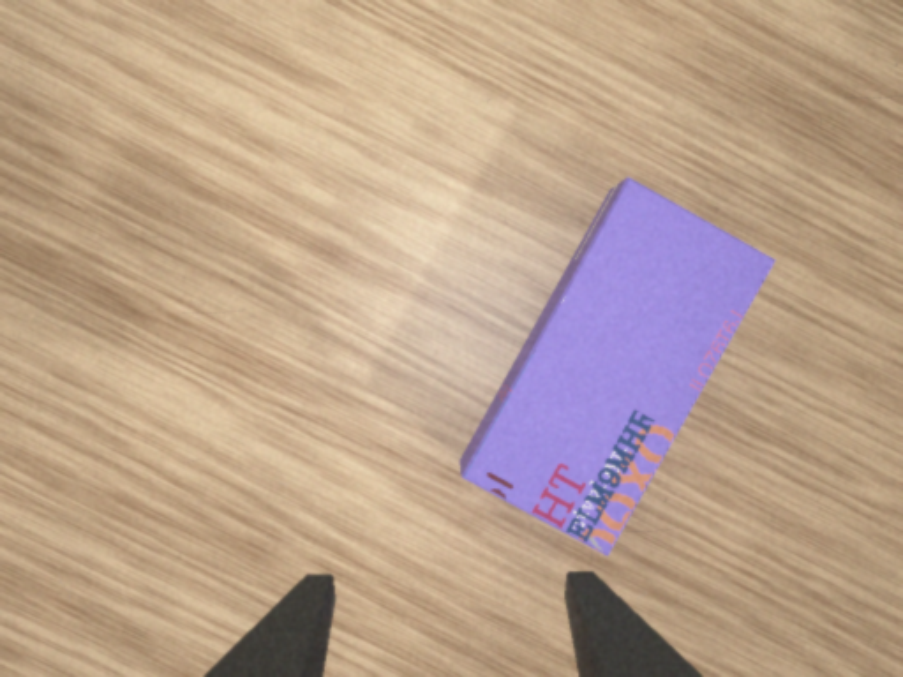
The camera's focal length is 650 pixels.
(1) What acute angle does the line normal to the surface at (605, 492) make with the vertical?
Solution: 0 deg
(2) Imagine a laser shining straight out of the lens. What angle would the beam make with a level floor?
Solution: 87 deg
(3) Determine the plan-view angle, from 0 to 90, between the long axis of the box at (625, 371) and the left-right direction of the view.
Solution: 61 deg
